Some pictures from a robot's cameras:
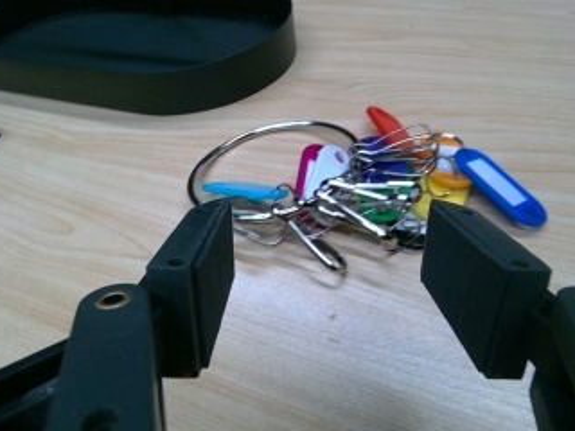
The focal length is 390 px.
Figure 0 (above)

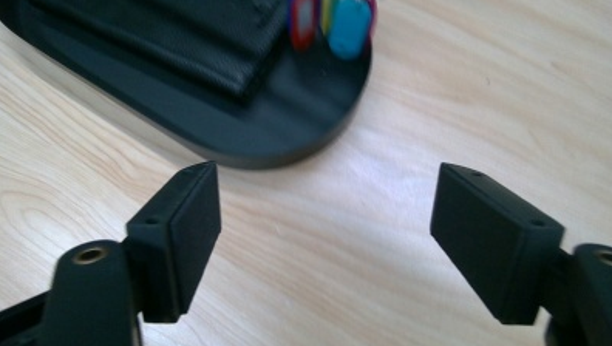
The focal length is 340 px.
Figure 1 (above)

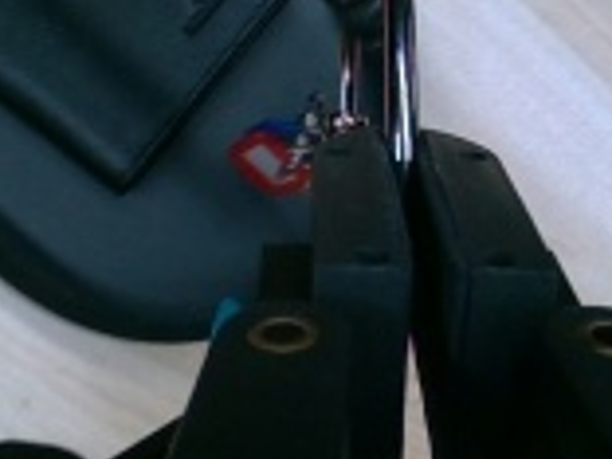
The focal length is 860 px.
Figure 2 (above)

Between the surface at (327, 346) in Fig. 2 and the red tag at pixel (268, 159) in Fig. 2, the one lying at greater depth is the red tag at pixel (268, 159) in Fig. 2.
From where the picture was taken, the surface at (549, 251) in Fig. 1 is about 0.07 metres away.
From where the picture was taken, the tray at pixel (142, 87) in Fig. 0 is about 0.24 metres away.
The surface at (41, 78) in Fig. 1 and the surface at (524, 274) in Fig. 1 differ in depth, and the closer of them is the surface at (524, 274) in Fig. 1.
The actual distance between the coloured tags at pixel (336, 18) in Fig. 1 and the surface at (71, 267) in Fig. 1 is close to 0.21 metres.
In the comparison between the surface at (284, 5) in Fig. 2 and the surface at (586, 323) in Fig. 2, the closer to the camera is the surface at (586, 323) in Fig. 2.
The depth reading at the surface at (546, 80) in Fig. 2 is 0.31 metres.
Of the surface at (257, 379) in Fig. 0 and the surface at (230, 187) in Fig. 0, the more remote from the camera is the surface at (230, 187) in Fig. 0.
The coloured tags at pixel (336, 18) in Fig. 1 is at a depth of 0.22 metres.
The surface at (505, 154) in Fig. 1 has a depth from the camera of 0.23 metres.
